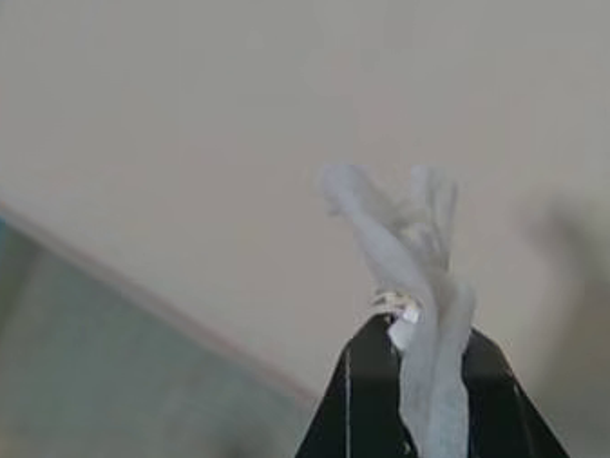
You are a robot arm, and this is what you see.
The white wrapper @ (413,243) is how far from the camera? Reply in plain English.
From the viewpoint of this photo, the white wrapper @ (413,243) is 10.4 centimetres away.

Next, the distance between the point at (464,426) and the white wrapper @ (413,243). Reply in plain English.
Between the point at (464,426) and the white wrapper @ (413,243), the distance is 3.3 centimetres.

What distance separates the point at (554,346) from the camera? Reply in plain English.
The camera is separated from the point at (554,346) by 24.3 centimetres.

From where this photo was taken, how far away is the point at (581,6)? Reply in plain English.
The camera is separated from the point at (581,6) by 27.3 centimetres.

